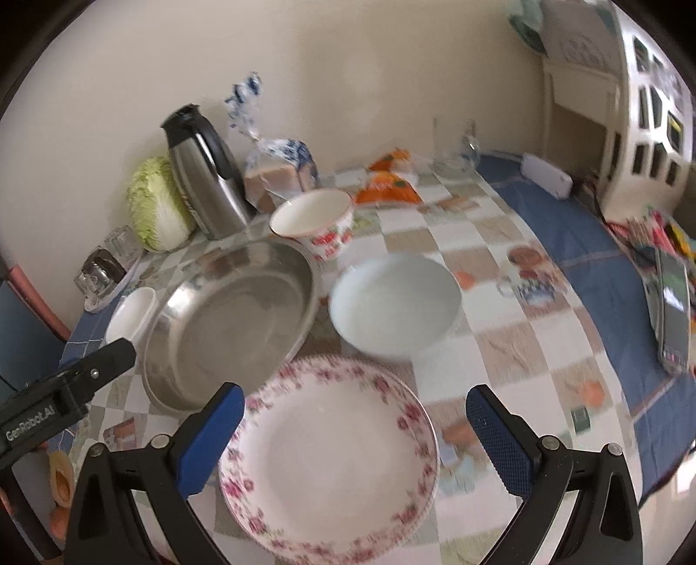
How far off is the spot at (x=225, y=392) from whoever took this picture? -> about 9.1 cm
Between the spot at (x=327, y=232) and the spot at (x=358, y=448), which is further from where the shot was taken? -> the spot at (x=327, y=232)
Can you tell how far the spot at (x=271, y=317) is from the camera? -> about 27.7 cm
The spot at (x=367, y=464) is less than 8 cm from camera, true? -> no
what is distance of the spot at (x=512, y=199) to the camera -> about 37.1 cm
Please determine how far apart the spot at (x=271, y=317) and the spot at (x=327, y=232) are. -> about 11.8 cm
The spot at (x=569, y=225) — depth? -> about 31.2 cm
